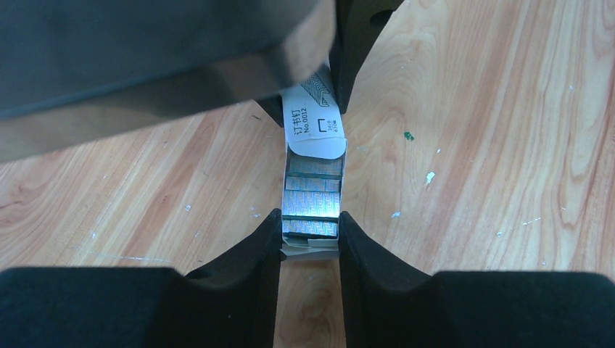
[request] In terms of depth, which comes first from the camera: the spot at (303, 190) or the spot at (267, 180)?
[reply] the spot at (303, 190)
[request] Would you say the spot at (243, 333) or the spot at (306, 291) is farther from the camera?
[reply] the spot at (306, 291)
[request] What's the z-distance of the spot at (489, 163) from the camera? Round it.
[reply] approx. 16 centimeters
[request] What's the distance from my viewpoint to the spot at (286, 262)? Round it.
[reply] approx. 15 centimeters
